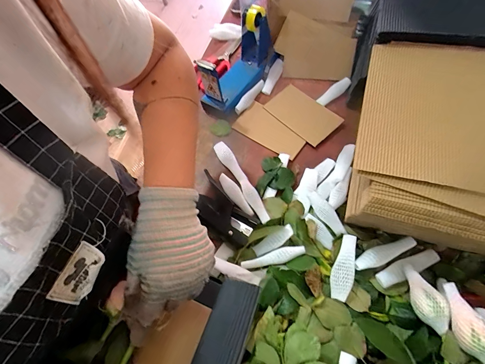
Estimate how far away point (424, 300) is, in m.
0.306
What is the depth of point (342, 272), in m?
0.366
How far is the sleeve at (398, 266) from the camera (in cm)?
37.1
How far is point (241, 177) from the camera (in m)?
0.454
